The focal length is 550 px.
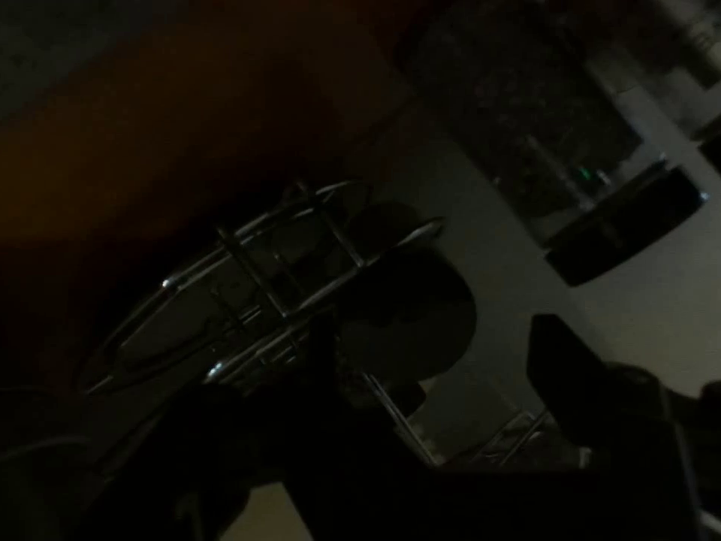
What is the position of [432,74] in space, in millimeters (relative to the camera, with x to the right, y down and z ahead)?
(22, -60, 168)

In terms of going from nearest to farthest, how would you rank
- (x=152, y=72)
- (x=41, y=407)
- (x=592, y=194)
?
(x=152, y=72), (x=41, y=407), (x=592, y=194)

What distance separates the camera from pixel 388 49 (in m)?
0.172

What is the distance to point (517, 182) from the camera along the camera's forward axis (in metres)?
0.164

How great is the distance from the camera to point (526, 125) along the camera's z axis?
157mm

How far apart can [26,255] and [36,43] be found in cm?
7.8

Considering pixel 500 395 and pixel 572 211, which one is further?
pixel 500 395

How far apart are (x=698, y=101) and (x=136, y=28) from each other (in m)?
0.128

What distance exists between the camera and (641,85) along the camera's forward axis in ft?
0.491

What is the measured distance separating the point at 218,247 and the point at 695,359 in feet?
0.947

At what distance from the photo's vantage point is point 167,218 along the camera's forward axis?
17.0 centimetres

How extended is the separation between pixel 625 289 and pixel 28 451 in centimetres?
30.3

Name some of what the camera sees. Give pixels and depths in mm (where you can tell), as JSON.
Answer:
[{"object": "laying spice bottle", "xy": [411, 320], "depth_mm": 172}, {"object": "bottom rack", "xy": [251, 270]}]

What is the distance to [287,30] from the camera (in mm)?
125

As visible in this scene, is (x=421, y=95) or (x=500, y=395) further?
(x=500, y=395)

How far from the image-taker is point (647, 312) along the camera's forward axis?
0.322m

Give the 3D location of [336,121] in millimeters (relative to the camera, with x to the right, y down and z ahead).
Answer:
(-9, -53, 195)

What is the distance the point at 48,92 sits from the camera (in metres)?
0.093
